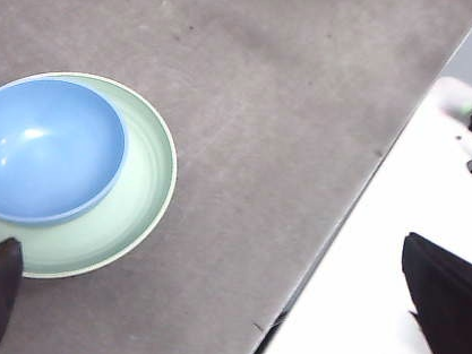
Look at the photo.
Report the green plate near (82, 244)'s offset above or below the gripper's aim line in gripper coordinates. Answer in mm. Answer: 172 down
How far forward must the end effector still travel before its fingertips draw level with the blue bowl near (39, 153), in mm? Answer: 324
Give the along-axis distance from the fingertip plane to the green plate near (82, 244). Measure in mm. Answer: 262
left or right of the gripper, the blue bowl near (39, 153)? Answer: left
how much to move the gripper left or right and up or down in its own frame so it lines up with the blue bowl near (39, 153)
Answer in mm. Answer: 160 left, 116 down
